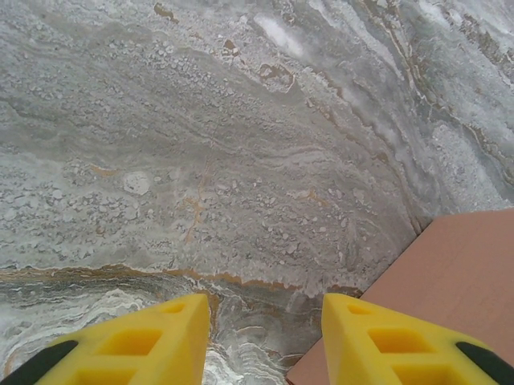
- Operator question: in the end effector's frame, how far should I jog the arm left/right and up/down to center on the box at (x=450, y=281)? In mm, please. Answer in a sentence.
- The alignment correction needed for the box at (x=450, y=281) in the end effector's frame is 88 mm to the right and 29 mm down.
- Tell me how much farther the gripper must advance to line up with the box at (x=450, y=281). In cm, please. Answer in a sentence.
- The forward distance from the fingertips along the gripper's pointing direction to the box at (x=450, y=281) is 4.7 cm.
